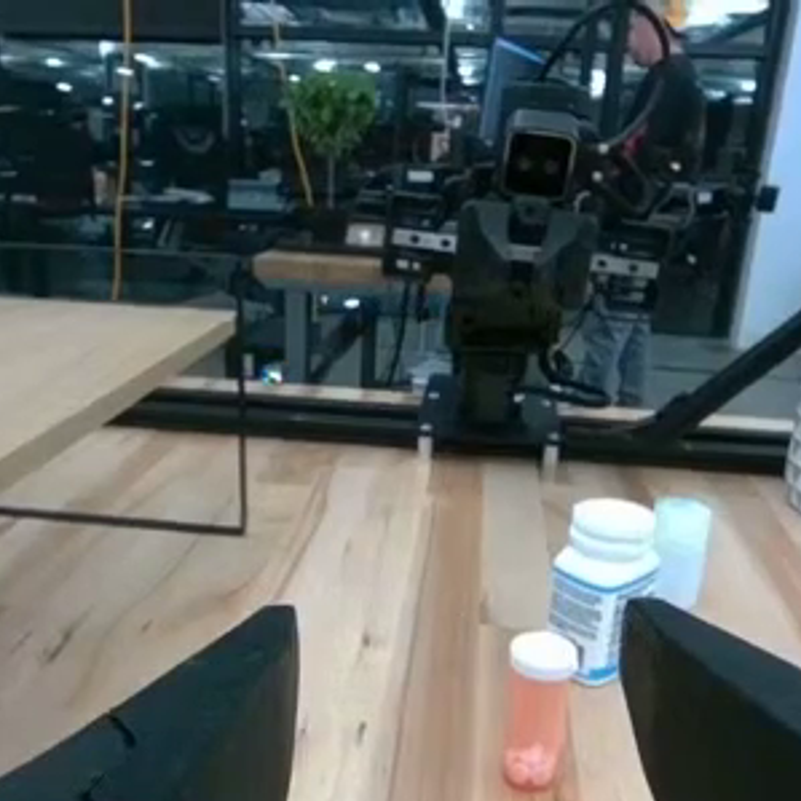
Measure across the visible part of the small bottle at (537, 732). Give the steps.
True size: about 6.7 cm
Edge pixels: (534, 789), (545, 632)
Size in the image = sqrt((545 - 534)^2 + (789 - 632)^2) = 157 px
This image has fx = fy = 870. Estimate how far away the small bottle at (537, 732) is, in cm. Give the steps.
Distance = focal length * true size / size in the image = 870 * 6.7 / 157 = 37.1 cm
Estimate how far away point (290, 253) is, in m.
1.845
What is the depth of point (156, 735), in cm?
7.0
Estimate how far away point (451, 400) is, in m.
0.800
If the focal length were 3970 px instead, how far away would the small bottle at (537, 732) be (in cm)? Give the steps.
Distance = focal length * true size / size in the image = 3970 * 6.7 / 157 = 169.4 cm
